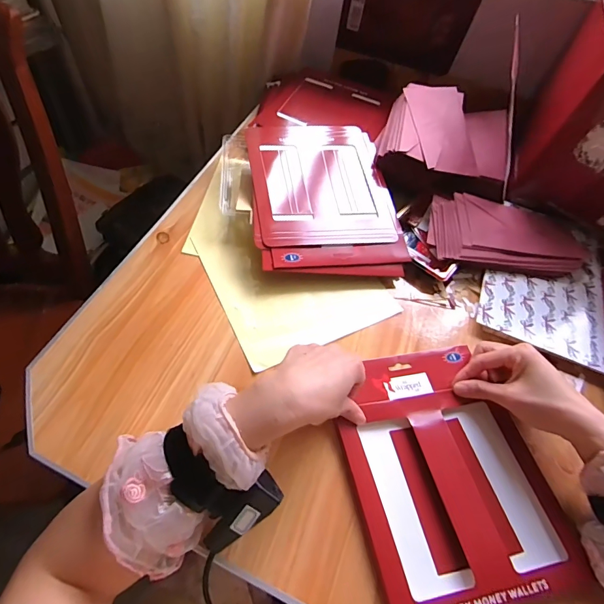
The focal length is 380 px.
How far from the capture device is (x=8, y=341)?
28.54 inches

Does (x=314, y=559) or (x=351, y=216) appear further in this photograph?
(x=351, y=216)

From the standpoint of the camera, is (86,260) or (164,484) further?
(86,260)

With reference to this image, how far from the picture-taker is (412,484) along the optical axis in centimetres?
40.8

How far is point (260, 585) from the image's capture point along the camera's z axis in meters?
0.345

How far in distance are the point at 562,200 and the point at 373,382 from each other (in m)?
0.467

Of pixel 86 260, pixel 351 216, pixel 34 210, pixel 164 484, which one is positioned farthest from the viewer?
pixel 86 260

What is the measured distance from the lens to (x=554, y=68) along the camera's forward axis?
660mm

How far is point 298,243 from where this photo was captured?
507mm

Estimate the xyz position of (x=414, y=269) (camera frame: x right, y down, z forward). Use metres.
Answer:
(0.155, -0.048, 0.554)

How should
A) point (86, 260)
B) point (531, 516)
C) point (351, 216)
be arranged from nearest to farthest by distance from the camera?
point (531, 516) → point (351, 216) → point (86, 260)

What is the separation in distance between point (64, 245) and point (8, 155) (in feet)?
0.582

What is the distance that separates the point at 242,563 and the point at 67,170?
1086 mm

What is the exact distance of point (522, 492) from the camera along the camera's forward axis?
420 mm

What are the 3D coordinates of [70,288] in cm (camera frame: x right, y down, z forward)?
(-49.6, -2.9, 77.8)

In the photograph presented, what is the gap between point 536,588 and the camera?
371 millimetres

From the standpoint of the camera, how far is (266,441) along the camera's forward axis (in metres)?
0.314

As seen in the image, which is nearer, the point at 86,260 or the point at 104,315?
the point at 104,315

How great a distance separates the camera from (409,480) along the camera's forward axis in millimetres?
410

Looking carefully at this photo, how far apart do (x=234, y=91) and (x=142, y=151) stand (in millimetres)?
440

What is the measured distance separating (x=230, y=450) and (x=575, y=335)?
18.38 inches

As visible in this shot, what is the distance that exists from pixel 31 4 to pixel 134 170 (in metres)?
0.455

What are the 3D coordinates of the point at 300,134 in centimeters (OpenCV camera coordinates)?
(-0.4, -27.8, 61.6)
